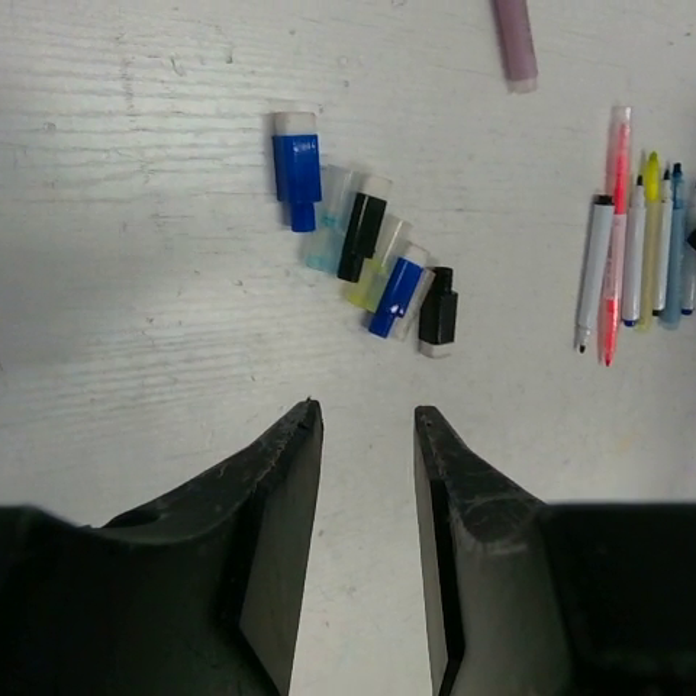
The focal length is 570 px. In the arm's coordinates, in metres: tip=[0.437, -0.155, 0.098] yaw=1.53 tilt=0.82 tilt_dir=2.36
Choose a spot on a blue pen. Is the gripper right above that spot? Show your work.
Blue pen: at (669, 318)
Where the gripper would land: (245, 342)
Gap right in the picture ≈ 0.280 m
Gap up in the picture ≈ -0.032 m, ignoring height (the point only appears above the landing spot because of the viewpoint)
Picture right, in the arm's axes = (cos(yaw), sin(yaw)) = (cos(1.53), sin(1.53)) = (0.041, 0.999)
Picture up, in the arm's axes = (-sin(yaw), cos(yaw)) = (-0.999, 0.041)
Move = gap right * picture right + gap up * picture up = 0.280 * (0.041, 0.999) + (-0.032) * (-0.999, 0.041) = (0.043, 0.278) m
New position = tip + move = (0.437, -0.155) + (0.043, 0.278) = (0.480, 0.123) m
Length of the move = sqrt(0.043^2 + 0.278^2) = 0.281 m
Lined up (within 0.02 m)? 0.281 >= 0.02, so no
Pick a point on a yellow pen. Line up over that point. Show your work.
Yellow pen: at (653, 170)
Where the gripper would land: (245, 342)
Gap right in the picture ≈ 0.235 m
Gap up in the picture ≈ 0.061 m
Picture right, in the arm's axes = (cos(yaw), sin(yaw)) = (cos(1.53), sin(1.53)) = (0.041, 0.999)
Picture up, in the arm's axes = (-sin(yaw), cos(yaw)) = (-0.999, 0.041)
Move = gap right * picture right + gap up * picture up = 0.235 * (0.041, 0.999) + 0.061 * (-0.999, 0.041) = (-0.051, 0.237) m
New position = tip + move = (0.437, -0.155) + (-0.051, 0.237) = (0.386, 0.082) m
Length of the move = sqrt((-0.051)^2 + 0.237^2) = 0.242 m
Already lined up (within 0.02 m)? 0.242 >= 0.02, so no
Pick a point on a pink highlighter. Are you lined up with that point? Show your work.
Pink highlighter: at (515, 29)
Where the gripper would land: (245, 342)
Gap right in the picture ≈ 0.119 m
Gap up in the picture ≈ 0.116 m
Picture right, in the arm's axes = (cos(yaw), sin(yaw)) = (cos(1.53), sin(1.53)) = (0.041, 0.999)
Picture up, in the arm's axes = (-sin(yaw), cos(yaw)) = (-0.999, 0.041)
Move = gap right * picture right + gap up * picture up = 0.119 * (0.041, 0.999) + 0.116 * (-0.999, 0.041) = (-0.111, 0.124) m
New position = tip + move = (0.437, -0.155) + (-0.111, 0.124) = (0.326, -0.031) m
Length of the move = sqrt((-0.111)^2 + 0.124^2) = 0.166 m
Lined up (within 0.02 m)? 0.166 >= 0.02, so no
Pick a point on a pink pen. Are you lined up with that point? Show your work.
Pink pen: at (621, 131)
Where the gripper would land: (245, 342)
Gap right in the picture ≈ 0.206 m
Gap up in the picture ≈ 0.079 m
Picture right, in the arm's axes = (cos(yaw), sin(yaw)) = (cos(1.53), sin(1.53)) = (0.041, 0.999)
Picture up, in the arm's axes = (-sin(yaw), cos(yaw)) = (-0.999, 0.041)
Move = gap right * picture right + gap up * picture up = 0.206 * (0.041, 0.999) + 0.079 * (-0.999, 0.041) = (-0.070, 0.209) m
New position = tip + move = (0.437, -0.155) + (-0.070, 0.209) = (0.367, 0.054) m
Length of the move = sqrt((-0.070)^2 + 0.209^2) = 0.220 m
Lined up (within 0.02 m)? 0.220 >= 0.02, so no
